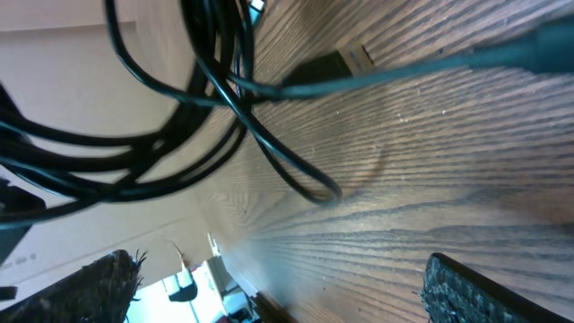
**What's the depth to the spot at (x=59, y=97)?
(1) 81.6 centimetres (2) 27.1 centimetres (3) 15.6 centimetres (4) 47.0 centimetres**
(1) 81.6 centimetres

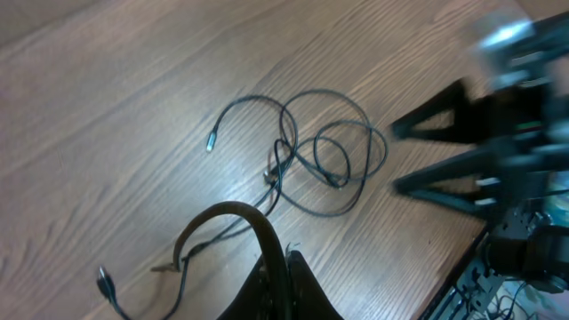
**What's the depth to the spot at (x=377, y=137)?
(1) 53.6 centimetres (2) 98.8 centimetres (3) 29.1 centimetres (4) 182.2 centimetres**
(1) 53.6 centimetres

